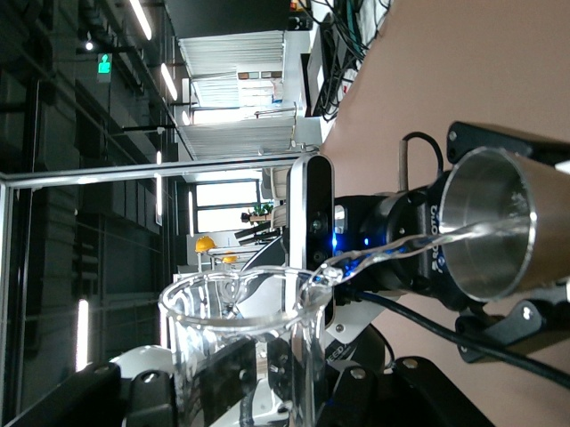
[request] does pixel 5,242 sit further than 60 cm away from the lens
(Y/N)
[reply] Y.
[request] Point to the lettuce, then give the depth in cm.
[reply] I don't see the lettuce anywhere in the frame.
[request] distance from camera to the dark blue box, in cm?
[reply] This photo doesn't show any dark blue box.
